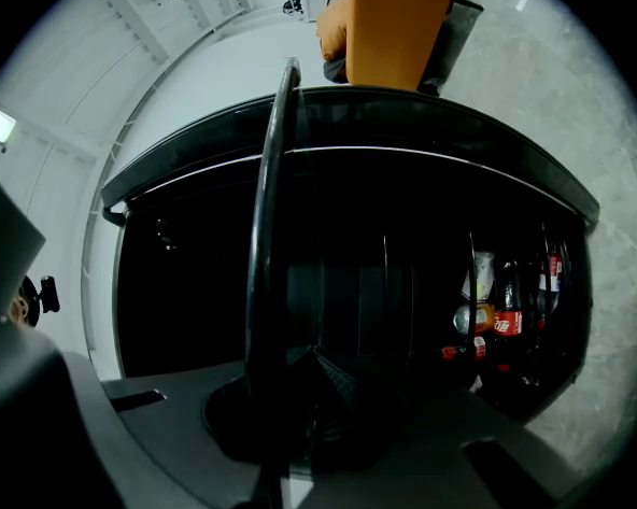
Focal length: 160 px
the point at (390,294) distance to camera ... 393 mm.
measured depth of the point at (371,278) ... 406 mm.
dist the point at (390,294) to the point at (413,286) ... 67 mm.
